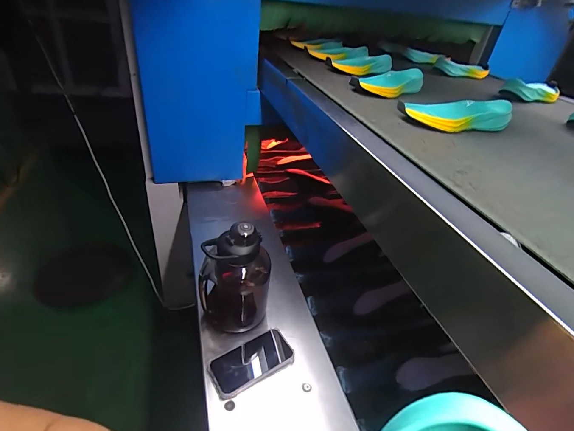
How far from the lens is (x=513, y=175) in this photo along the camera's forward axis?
0.416m

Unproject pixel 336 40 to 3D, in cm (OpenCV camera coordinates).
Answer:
(16.4, -58.2, 107.6)

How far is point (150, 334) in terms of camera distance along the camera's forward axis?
181.4 cm

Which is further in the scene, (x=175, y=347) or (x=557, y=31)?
(x=175, y=347)

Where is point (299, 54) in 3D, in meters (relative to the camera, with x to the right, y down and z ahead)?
(0.038, -0.501, 1.007)

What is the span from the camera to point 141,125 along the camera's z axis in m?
0.968

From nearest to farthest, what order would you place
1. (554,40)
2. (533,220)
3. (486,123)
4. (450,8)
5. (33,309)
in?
1. (533,220)
2. (486,123)
3. (450,8)
4. (554,40)
5. (33,309)

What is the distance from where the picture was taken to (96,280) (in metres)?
1.870

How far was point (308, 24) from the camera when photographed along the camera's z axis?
3.156ft

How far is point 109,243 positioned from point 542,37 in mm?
2282

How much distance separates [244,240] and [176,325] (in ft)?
4.775

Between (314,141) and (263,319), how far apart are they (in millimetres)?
393

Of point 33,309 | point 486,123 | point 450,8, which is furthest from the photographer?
point 33,309

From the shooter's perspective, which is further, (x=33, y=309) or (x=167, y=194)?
(x=33, y=309)

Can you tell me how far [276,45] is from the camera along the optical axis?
3.323ft

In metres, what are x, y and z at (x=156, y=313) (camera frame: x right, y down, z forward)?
(-0.741, 0.555, 1.832)

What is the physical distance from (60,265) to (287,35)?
1808 millimetres

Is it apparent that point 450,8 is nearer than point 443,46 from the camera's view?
Yes

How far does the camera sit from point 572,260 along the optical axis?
11.02 inches

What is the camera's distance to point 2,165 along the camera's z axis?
1.350m

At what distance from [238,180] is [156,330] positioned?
1.144 meters

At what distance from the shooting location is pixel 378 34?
107.8cm

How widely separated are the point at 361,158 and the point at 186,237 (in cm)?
70.7
